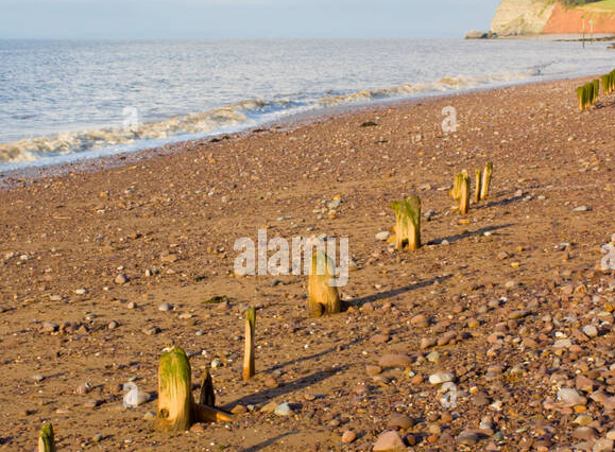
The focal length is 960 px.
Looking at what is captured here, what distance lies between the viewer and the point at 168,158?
27918 mm

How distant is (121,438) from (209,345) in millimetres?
2477

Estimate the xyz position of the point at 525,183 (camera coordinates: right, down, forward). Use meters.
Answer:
(4.06, -0.79, 18.22)

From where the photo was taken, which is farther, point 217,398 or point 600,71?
point 600,71

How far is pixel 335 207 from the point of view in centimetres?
1751

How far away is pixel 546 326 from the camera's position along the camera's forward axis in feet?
31.3

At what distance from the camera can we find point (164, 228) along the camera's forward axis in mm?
16735

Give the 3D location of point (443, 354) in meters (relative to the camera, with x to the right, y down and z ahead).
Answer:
(1.28, 1.22, 9.05)

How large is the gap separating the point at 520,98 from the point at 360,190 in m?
24.8

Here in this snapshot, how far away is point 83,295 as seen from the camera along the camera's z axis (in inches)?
487

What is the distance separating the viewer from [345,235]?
15.1 meters

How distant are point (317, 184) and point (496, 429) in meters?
13.5

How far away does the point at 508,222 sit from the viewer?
14807mm

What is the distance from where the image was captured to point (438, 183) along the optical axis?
19.3 metres

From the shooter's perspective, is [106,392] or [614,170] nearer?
[106,392]

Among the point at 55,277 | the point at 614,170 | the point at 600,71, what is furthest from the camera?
the point at 600,71

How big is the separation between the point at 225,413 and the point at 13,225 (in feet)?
37.0

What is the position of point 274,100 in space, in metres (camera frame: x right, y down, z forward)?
(-1.80, -6.78, 53.12)

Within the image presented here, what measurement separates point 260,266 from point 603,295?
4.84 metres

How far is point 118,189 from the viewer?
21.9m

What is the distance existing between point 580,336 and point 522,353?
68 centimetres

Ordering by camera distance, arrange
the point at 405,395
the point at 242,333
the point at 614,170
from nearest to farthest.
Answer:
the point at 405,395 < the point at 242,333 < the point at 614,170

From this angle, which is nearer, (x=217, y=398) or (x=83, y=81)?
(x=217, y=398)
